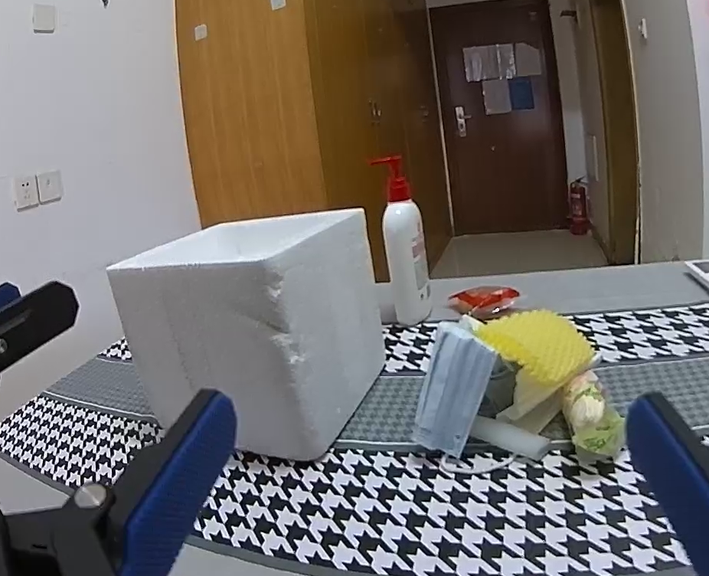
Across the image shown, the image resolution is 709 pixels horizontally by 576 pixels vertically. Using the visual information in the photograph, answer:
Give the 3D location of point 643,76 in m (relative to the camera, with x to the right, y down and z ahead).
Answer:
(1.168, -0.873, 1.525)

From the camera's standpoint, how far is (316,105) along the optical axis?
156.3cm

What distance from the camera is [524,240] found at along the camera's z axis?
3.566 meters

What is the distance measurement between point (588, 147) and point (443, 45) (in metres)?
1.488

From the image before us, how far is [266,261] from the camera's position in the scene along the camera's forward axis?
0.299m

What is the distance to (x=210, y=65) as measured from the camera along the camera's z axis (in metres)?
1.620

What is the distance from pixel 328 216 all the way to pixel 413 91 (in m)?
2.838

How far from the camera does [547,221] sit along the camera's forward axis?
12.225 feet

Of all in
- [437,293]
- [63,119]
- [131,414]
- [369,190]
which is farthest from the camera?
[369,190]

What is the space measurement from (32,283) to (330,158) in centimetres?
111.6

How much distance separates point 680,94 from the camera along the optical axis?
1162mm

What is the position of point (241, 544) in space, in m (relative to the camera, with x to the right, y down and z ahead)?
(-0.079, 0.166, 0.268)

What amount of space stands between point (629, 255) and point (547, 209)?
1239 millimetres

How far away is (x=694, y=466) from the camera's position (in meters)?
0.067

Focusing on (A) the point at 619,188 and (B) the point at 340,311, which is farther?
(A) the point at 619,188

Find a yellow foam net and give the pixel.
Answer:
(535, 346)

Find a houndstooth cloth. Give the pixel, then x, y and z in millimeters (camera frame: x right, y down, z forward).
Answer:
[429, 518], at (42, 145, 266)

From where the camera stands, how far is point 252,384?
1.093ft

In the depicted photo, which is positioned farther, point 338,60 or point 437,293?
point 338,60
